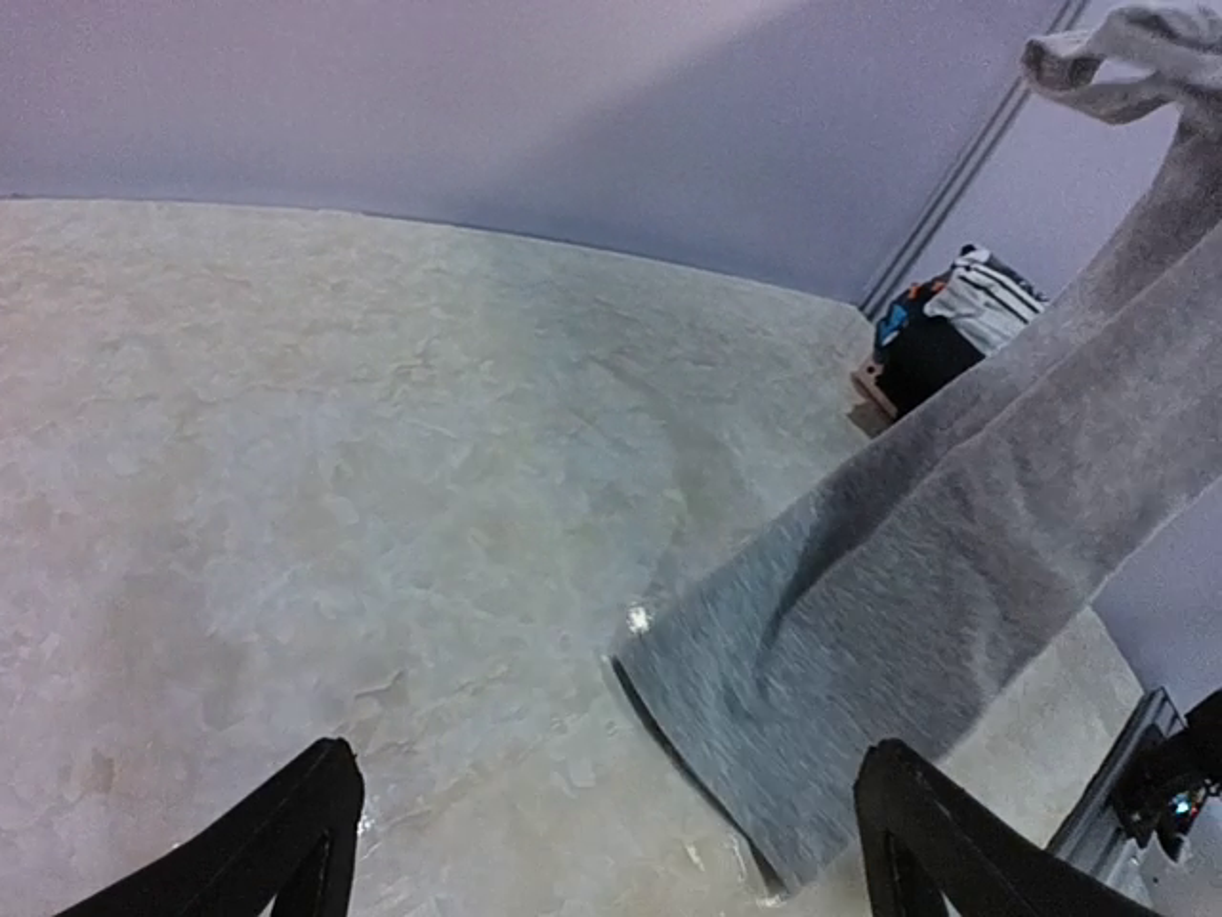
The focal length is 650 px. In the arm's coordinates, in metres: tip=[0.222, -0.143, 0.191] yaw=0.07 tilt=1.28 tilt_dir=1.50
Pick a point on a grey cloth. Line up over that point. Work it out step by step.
Grey cloth: at (881, 612)
Going straight down, the gripper lands at: (407, 894)
Gap right in the picture ~ 0.186 m
Gap up in the picture ~ 0.126 m
Picture right, in the arm's axes = (cos(yaw), sin(yaw)) = (cos(0.07), sin(0.07)) = (0.998, 0.070)
Picture up, in the arm's axes = (-sin(yaw), cos(yaw)) = (-0.070, 0.998)
Move = gap right * picture right + gap up * picture up = 0.186 * (0.998, 0.070) + 0.126 * (-0.070, 0.998) = (0.177, 0.139) m
New position = tip + move = (0.222, -0.143) + (0.177, 0.139) = (0.399, -0.004) m
Length of the move = sqrt(0.177**2 + 0.139**2) = 0.225 m
Lined up to begin with (within 0.02 m)? 0.225 >= 0.02, so no
